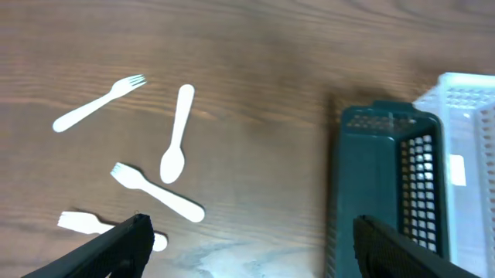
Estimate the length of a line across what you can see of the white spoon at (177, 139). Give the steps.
Physical size ≈ 16.1 cm
Opposite edges: (167, 183), (191, 86)
Size in pixels = √((191 − 167)² + (183 − 86)²) = 100 px
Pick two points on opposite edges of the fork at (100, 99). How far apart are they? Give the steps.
Physical size ≈ 16.7 cm
Opposite edges: (52, 128), (142, 75)
Size in pixels = √((142 − 52)² + (128 − 75)²) = 104 px
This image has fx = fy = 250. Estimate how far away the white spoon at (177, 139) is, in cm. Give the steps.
Depth = focal length × physical size / size in pixels = 250 × 16.1 / 100 = 40.3 cm
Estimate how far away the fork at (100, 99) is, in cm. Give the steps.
Depth = focal length × physical size / size in pixels = 250 × 16.7 / 104 = 40.1 cm
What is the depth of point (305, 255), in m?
0.36
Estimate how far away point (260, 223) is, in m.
0.37
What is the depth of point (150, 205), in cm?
37.9
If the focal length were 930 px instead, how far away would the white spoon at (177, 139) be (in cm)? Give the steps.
Depth = focal length × physical size / size in pixels = 930 × 16.1 / 100 = 149.7 cm
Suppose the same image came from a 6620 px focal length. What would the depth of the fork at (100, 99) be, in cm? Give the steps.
Depth = focal length × physical size / size in pixels = 6620 × 16.7 / 104 = 1063.0 cm
